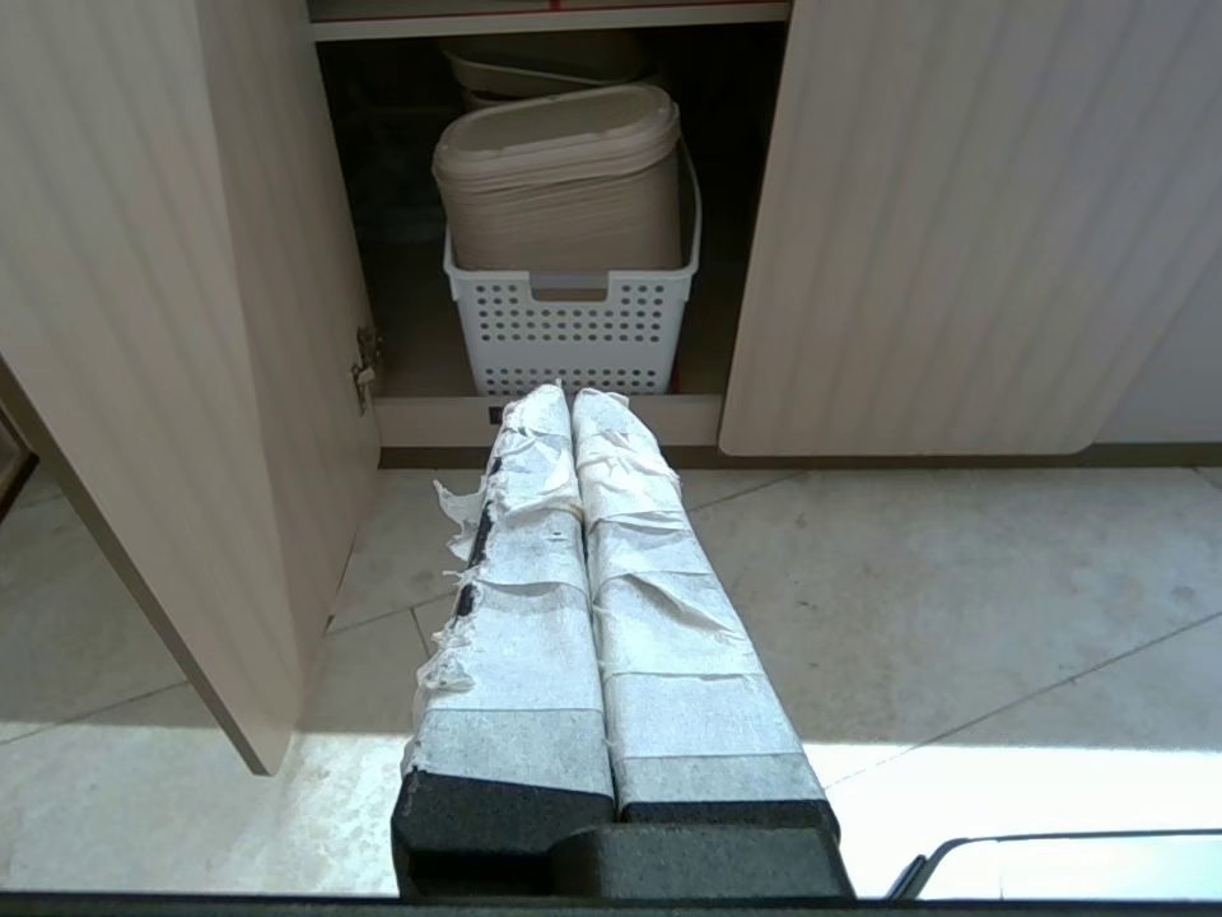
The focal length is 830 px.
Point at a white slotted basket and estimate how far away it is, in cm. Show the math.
Position in the image: (592, 341)
Edge pixels: (462, 326), (696, 265)
Size in pixels = √((696 - 462)² + (326 - 265)²) = 242 px
True size ≈ 25.1 cm
Depth = focal length × true size / size in pixels = 830 × 25.1 / 242 = 86.1 cm
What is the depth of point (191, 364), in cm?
54.6
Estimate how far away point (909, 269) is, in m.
0.76
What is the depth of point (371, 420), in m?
0.94
